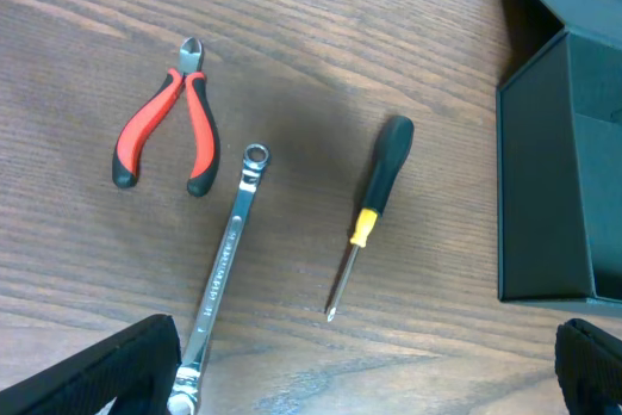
1. Along the image's horizontal axis, which side of the jaws does the silver wrench at 223,267 fall on?
A. left
B. right
A.
2. To bring the black-handled screwdriver at 365,225 to the silver wrench at 223,267, is the motion to the right or to the left in the image?
A. right
B. left
B.
